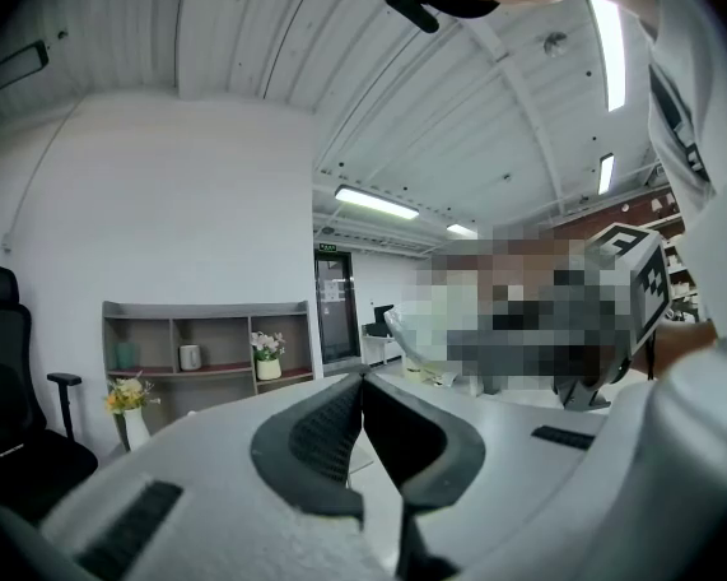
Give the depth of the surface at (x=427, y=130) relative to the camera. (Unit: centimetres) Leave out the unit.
149.5
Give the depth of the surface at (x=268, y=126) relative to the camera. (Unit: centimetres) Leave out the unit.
96.4
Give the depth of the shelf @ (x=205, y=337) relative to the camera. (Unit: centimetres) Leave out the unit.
68.0
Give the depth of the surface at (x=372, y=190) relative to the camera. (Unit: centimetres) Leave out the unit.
244.8
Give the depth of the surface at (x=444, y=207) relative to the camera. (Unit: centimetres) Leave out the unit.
294.5
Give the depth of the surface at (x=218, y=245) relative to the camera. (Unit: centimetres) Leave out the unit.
75.5
